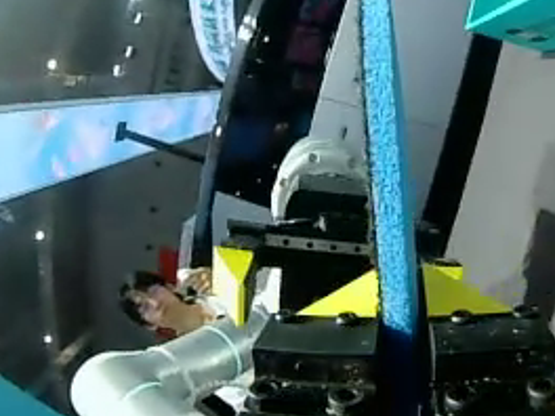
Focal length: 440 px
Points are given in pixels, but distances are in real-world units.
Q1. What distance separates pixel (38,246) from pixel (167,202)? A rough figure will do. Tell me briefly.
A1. It comes to 225 centimeters.

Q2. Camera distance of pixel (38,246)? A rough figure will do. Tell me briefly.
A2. It's about 621 centimeters away.

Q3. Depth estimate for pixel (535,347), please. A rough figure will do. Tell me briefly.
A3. 7 centimeters or so.

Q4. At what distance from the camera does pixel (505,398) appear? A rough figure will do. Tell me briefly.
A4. It's roughly 7 centimeters from the lens.

